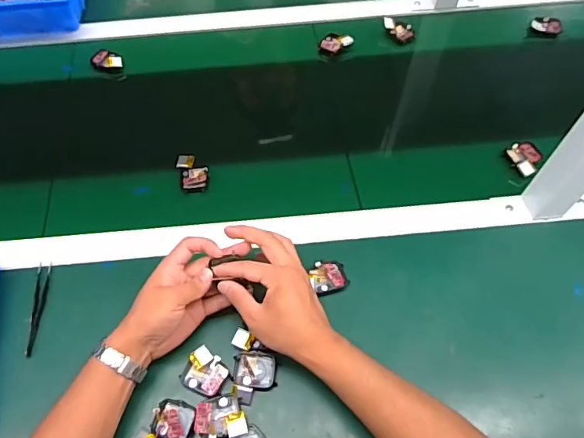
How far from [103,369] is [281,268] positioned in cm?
19.3

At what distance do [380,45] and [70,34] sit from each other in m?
0.519

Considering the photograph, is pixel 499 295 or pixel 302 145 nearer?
pixel 499 295

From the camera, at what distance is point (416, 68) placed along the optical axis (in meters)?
0.936

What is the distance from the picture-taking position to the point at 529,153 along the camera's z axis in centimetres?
63.8

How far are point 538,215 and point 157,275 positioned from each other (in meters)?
0.457

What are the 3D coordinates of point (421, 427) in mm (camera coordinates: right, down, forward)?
(110, 179, 390)

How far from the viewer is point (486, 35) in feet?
2.711

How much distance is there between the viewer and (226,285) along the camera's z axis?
0.461m

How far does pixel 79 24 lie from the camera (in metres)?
0.771

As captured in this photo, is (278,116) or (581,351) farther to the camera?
(278,116)

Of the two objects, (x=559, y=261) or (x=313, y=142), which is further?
(x=313, y=142)

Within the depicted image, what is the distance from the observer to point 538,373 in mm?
490

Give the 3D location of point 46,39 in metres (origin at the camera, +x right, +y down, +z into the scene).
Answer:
(-0.420, -0.305, 0.779)

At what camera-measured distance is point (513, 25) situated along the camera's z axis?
2.635ft

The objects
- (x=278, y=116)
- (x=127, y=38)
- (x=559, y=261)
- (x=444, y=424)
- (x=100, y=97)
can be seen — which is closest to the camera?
(x=444, y=424)

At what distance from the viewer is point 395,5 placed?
2.725 feet

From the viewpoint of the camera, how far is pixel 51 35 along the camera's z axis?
0.775m

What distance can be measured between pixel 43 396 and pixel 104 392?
12.6 centimetres

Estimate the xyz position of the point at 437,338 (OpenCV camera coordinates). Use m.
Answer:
(0.158, 0.132, 0.508)

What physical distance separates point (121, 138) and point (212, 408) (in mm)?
980

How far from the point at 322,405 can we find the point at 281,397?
4.3 centimetres

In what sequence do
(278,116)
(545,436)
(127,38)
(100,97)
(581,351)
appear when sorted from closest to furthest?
1. (545,436)
2. (581,351)
3. (127,38)
4. (100,97)
5. (278,116)
